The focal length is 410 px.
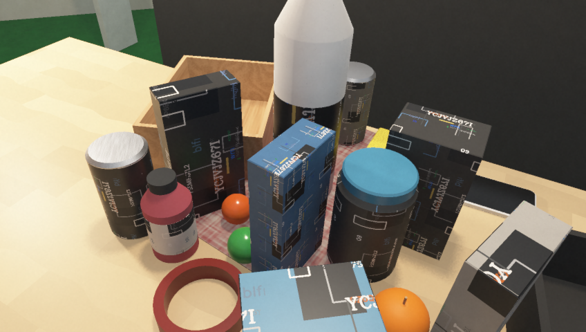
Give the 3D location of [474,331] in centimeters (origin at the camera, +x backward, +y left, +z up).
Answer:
(-30.2, -13.4, -12.2)

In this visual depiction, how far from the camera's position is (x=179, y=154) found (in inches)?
18.36

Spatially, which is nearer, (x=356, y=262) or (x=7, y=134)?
(x=356, y=262)

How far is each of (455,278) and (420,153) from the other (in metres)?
0.17

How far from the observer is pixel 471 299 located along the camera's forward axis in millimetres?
291

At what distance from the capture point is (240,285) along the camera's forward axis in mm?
286

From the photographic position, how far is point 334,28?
1.385 feet

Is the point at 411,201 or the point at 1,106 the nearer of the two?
the point at 411,201

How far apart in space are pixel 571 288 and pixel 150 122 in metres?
0.58

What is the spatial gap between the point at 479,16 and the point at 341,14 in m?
0.53

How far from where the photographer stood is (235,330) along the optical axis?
0.41 metres

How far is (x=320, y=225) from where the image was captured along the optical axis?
482 millimetres

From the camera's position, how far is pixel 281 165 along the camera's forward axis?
0.36m

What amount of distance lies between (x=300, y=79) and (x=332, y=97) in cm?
4.5

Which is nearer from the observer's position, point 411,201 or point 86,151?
point 411,201

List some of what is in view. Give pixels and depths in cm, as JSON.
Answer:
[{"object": "box", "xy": [440, 170], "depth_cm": 43.0}, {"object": "ball", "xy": [235, 209], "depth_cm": 50.9}]

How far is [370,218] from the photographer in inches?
15.79

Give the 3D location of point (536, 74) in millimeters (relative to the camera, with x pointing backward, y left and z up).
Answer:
(-830, -493, 185)
